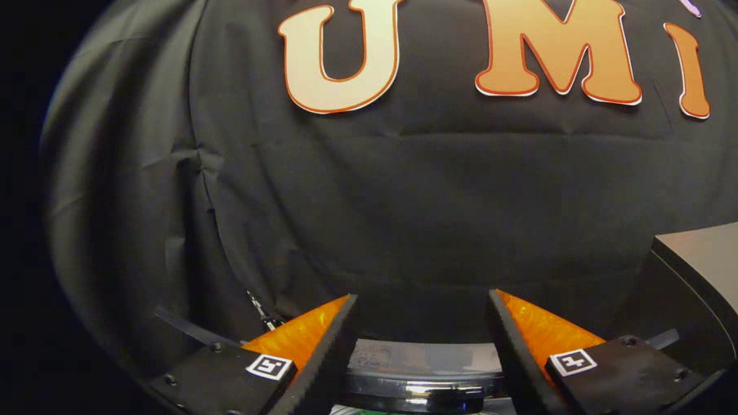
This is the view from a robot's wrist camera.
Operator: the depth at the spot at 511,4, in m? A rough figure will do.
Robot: The camera is 0.30 metres from the spot at 511,4.
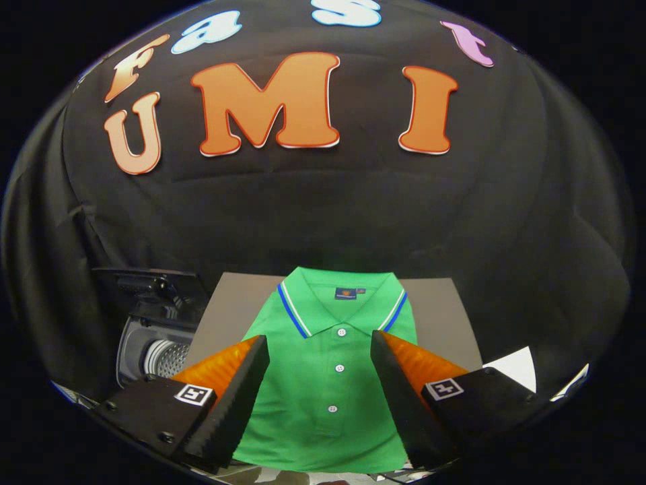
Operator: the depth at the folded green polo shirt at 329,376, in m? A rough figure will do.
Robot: The camera is 0.20 metres from the folded green polo shirt at 329,376.
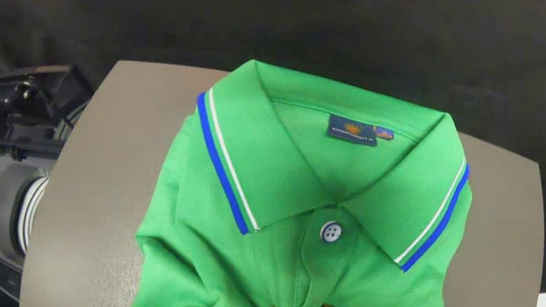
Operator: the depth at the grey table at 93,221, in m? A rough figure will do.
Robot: The camera is 0.17 metres from the grey table at 93,221.
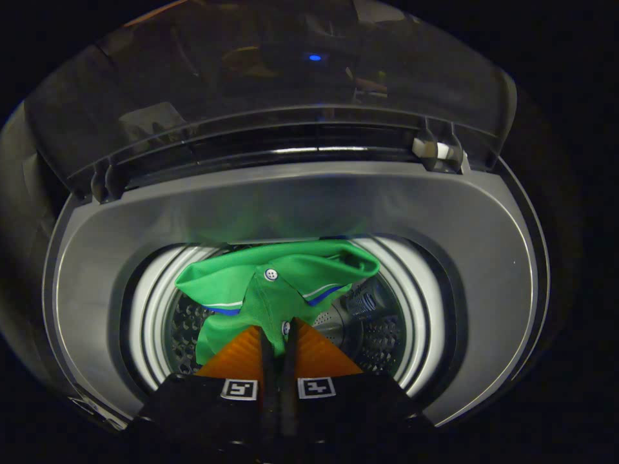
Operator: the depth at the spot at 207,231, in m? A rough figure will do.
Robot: The camera is 0.13 metres from the spot at 207,231.
